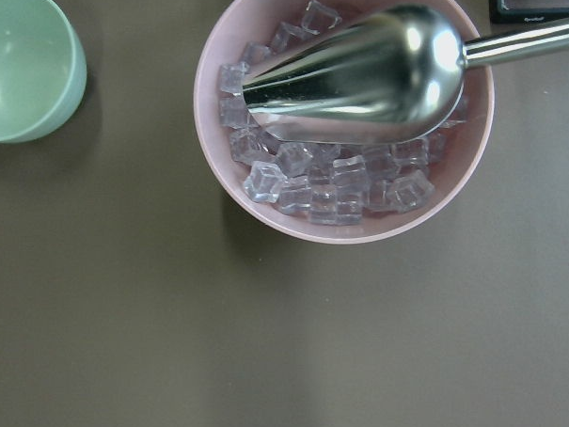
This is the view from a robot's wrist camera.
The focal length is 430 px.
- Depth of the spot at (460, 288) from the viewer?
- 361 mm.
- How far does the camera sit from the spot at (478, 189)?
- 367 mm or so.
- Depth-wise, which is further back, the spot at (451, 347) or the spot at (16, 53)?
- Farther: the spot at (16, 53)
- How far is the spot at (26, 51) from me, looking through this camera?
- I'd estimate 410 mm.
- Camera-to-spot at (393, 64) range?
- Estimated at 271 mm.
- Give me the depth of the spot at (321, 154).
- 322 mm.
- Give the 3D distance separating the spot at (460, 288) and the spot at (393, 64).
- Roughly 196 mm in a straight line.
